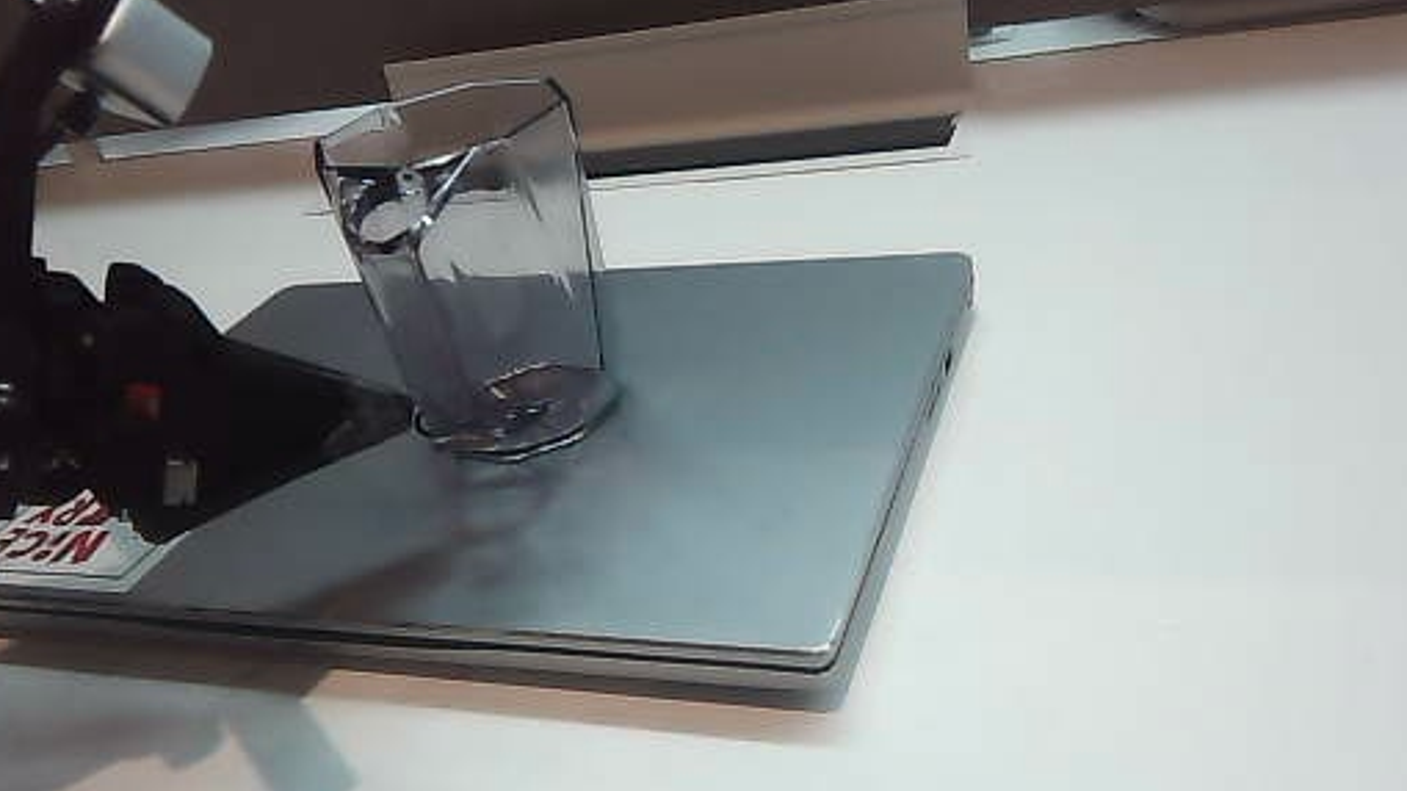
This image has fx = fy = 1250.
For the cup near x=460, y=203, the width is 3 inches.
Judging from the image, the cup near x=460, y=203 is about 5 inches long.
